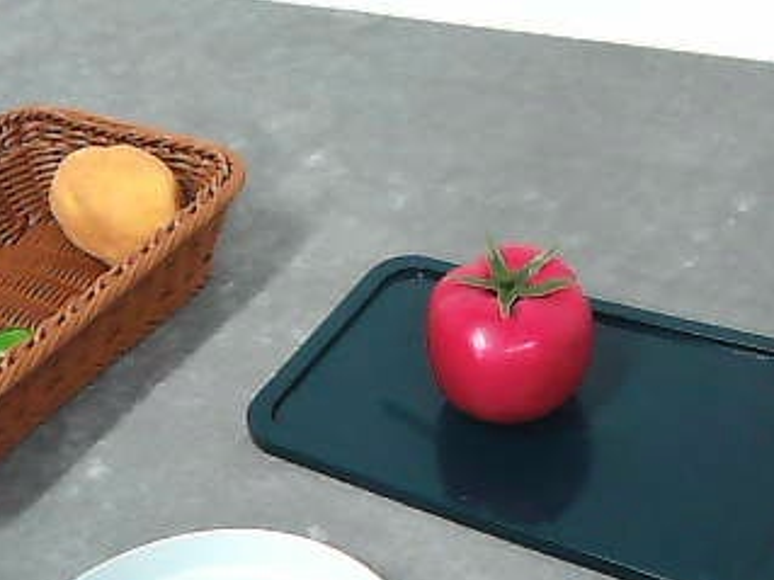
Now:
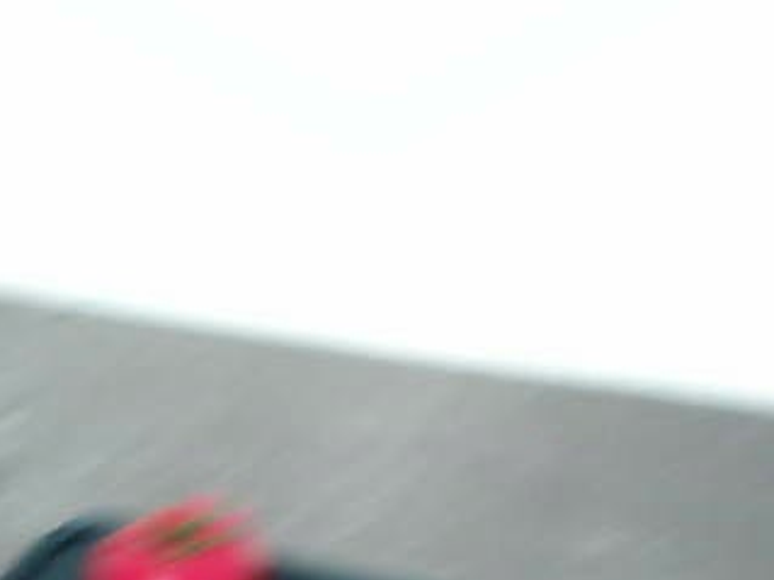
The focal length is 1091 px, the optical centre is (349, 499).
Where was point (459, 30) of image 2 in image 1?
out of view
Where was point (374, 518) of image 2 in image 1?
[712, 252]
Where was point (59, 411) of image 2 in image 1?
[376, 135]
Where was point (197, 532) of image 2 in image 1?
[535, 275]
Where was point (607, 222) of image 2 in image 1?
out of view
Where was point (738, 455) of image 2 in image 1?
out of view
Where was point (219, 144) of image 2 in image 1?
out of view
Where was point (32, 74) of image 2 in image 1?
out of view
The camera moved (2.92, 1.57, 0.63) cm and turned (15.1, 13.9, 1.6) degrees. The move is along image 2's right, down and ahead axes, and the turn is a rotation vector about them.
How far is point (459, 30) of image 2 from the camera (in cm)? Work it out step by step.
In image 1: out of view, so can't triangulate
Estimated depth ≈ 69.4 cm
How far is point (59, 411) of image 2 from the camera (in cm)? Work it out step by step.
In image 1: (376, 135)
Lens distortion: small
Without the rotation = (376, 135) rotated by (-15.1, -13.9, -1.6) degrees = (105, 435)
Parallax in x = 105 - 59 = 46 px
Pixels from centre = 105 - 349 = -244 px
Depth = (focal length * move right - pixels from centre * move ahead) / parallax = (1091 * 2.92 - (-244) * 0.63) / 46 = (3185.72 - (-153.72)) / 46 = 3339.44 / 46 = 72.6 cm
